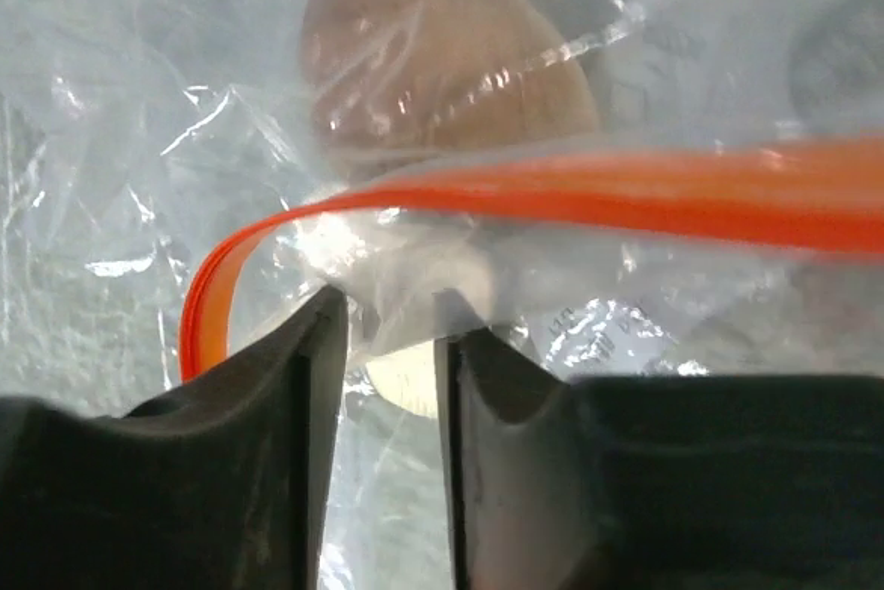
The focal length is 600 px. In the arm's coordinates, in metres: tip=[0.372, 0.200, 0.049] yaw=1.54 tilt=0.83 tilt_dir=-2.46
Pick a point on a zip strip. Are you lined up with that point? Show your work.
Zip strip: pixel (596, 192)
Where the gripper would land if it went straight down: (476, 251)
Offset right in the picture ≈ 0.039 m
Offset up in the picture ≈ 0.027 m
Picture right, in the arm's axes = (cos(yaw), sin(yaw)) = (cos(1.54), sin(1.54)) = (0.031, 1.000)
Picture up, in the arm's axes = (-sin(yaw), cos(yaw)) = (-1.000, 0.031)
Move = offset right · picture right + offset up · picture up = 0.039 · (0.031, 1.000) + 0.027 · (-1.000, 0.031) = (-0.026, 0.040) m
New position = tip + move = (0.372, 0.200) + (-0.026, 0.040) = (0.346, 0.240) m
Length of the move = √((-0.026)² + 0.040²) = 0.048 m
Lined up (within 0.02 m)? 0.048 ≥ 0.02, so no
